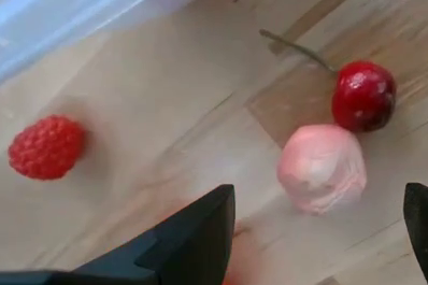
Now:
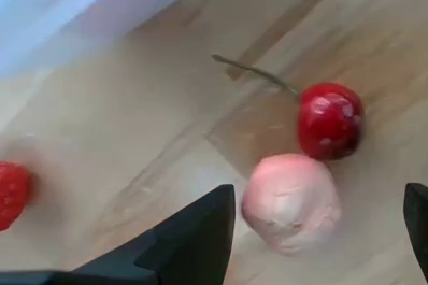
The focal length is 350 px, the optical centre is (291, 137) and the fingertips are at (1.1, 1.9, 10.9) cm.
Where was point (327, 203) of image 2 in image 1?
[355, 169]
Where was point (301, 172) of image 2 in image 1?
[334, 140]
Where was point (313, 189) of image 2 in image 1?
[344, 156]
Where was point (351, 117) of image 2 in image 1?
[383, 94]
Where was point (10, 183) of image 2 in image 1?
[66, 136]
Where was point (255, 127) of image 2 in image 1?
[293, 99]
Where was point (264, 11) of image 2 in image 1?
out of view
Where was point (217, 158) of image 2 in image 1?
[255, 126]
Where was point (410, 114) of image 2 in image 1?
out of view
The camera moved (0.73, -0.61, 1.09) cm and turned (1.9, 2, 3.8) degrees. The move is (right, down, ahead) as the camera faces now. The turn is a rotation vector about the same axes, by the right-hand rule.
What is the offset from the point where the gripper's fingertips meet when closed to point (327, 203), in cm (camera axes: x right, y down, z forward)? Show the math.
Match in image 1: (355, 169)
Lens distortion: small
With the camera's turn undone = (355, 169) rotated by (-1.9, -2, -3.8) degrees = (345, 177)
Parallax in y = 177 - 203 = -26 px
Pixels from centre = 177 - 137 = 40 px
Depth = (focal length × move down - pixels from centre × move ahead) / parallax = (350 × (-0.61) - 40 × 1.09) / (-26) = (-213.5 - 43.6) / (-26) = -257.1 / (-26) = 9.9 cm
Right of the camera = (x - centre x) × depth / focal length = (327 - 291) × 9.9 / 350 = 1.0 cm
Down from the camera = (y - centre y) × depth / focal length = (203 - 137) × 9.9 / 350 = 1.9 cm
From the fingertips = (right, down, depth) - fingertips = (1.0, 1.9, 9.9) - (1.1, 1.9, 10.9) = (-0.1, 0.0, -1.0) cm
Would closing now pinch that exact spot? yes
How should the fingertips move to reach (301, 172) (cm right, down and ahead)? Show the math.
Match in image 1: (334, 140)
Lens distortion: small
With the camera's turn undone = (334, 140) rotated by (-1.9, -2, -3.8) degrees = (322, 149)
Parallax in y = 149 - 172 = -23 px
Pixels from centre = 149 - 137 = 12 px
Depth = (focal length × move down - pixels from centre × move ahead) / parallax = (350 × (-0.61) - 12 × 1.09) / (-23) = (-213.5 - 13.08) / (-23) = -226.58 / (-23) = 9.9 cm
Right of the camera = (x - centre x) × depth / focal length = (301 - 291) × 9.9 / 350 = 0.3 cm
Down from the camera = (y - centre y) × depth / focal length = (172 - 137) × 9.9 / 350 = 1.0 cm
From the fingertips = (right, down, depth) - fingertips = (0.3, 1.0, 9.9) - (1.1, 1.9, 10.9) = (-0.8, -0.9, -1.0) cm
Would closing now pinch that exact spot? maybe
